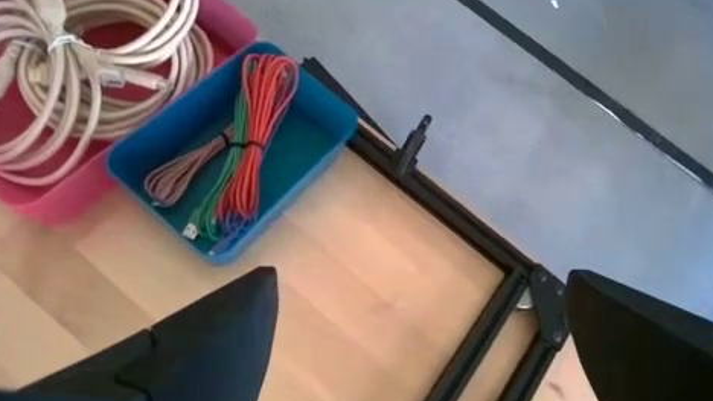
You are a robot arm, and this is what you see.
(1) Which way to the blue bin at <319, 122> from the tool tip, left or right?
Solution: Left
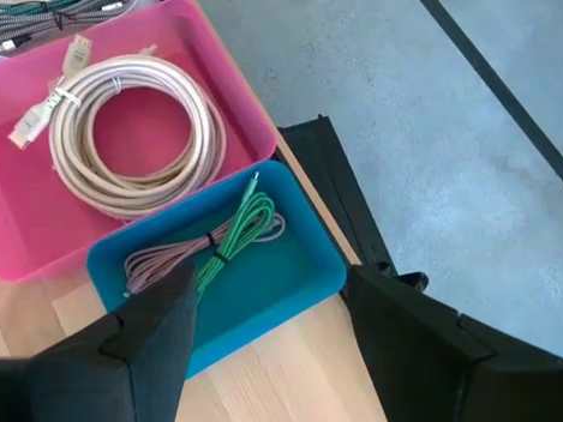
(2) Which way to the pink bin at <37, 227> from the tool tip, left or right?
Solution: Left
